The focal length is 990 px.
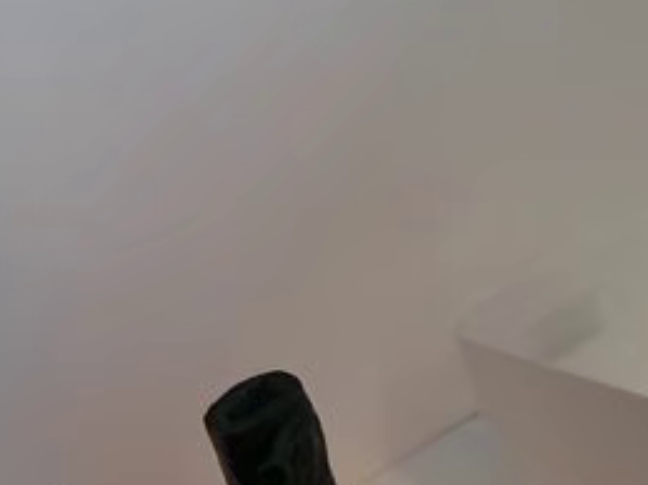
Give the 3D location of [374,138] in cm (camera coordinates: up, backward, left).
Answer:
(6.2, -60.8, -2.9)

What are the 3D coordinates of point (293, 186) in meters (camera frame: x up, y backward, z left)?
(0.032, -0.580, 0.018)

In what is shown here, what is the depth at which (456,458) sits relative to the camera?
63.6cm

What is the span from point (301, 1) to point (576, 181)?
252 mm

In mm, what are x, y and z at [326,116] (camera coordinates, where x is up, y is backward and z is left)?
(73, -586, 0)

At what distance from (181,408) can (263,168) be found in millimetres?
145

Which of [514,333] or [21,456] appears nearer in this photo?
[21,456]

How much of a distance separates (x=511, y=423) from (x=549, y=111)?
0.816ft

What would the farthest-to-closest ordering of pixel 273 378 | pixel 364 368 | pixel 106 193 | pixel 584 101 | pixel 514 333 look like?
pixel 584 101 → pixel 364 368 → pixel 514 333 → pixel 106 193 → pixel 273 378

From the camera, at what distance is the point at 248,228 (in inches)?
22.31

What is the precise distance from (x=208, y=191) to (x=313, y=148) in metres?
0.073

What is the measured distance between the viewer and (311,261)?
0.592 meters

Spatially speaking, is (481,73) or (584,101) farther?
(584,101)

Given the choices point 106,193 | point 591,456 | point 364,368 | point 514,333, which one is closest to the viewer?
point 591,456

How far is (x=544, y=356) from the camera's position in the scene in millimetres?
592

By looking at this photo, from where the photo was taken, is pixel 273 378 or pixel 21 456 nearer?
pixel 273 378

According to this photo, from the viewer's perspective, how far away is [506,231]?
2.223 ft

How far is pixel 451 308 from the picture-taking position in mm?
659

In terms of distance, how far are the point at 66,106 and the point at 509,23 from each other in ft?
0.994

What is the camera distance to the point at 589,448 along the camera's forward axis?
1.558 ft

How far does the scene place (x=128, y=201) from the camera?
0.523m

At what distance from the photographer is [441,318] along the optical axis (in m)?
0.654

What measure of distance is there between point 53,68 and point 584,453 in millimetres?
322
